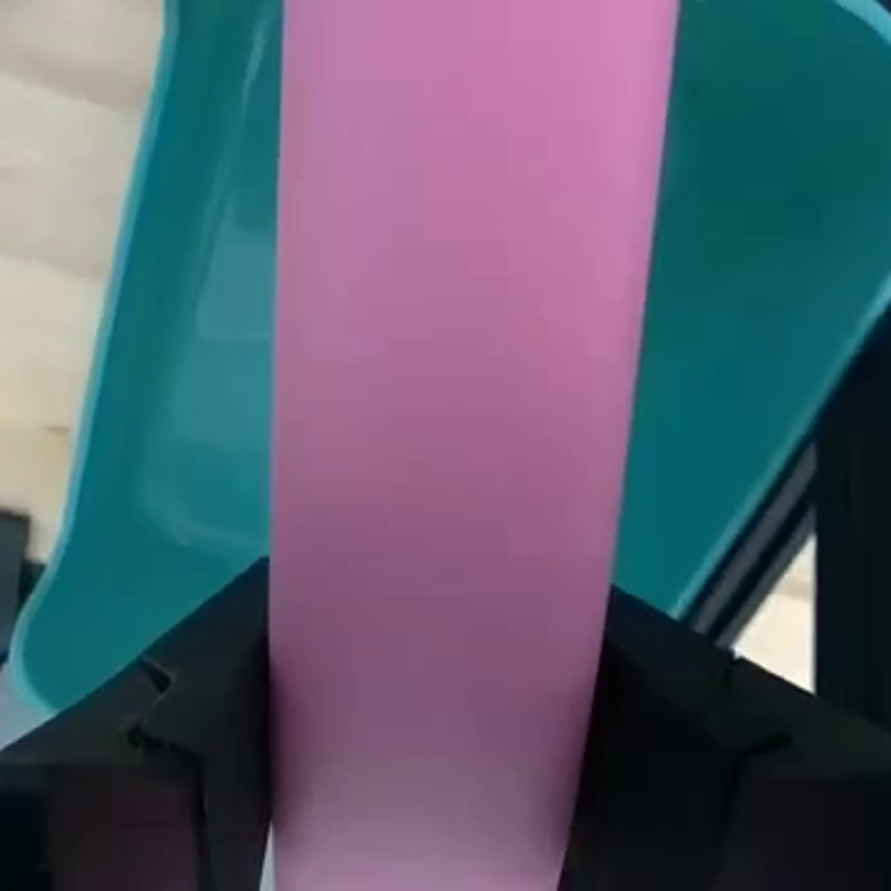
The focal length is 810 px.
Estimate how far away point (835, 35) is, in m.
0.134
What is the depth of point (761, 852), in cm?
5.8
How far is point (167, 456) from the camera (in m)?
0.247
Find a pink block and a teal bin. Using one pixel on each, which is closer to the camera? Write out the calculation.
Pink block: at (478, 107), depth ~ 6.0 cm
Teal bin: at (808, 157), depth ~ 15.8 cm
Comparison: 6.0 < 15.8
Closer: pink block
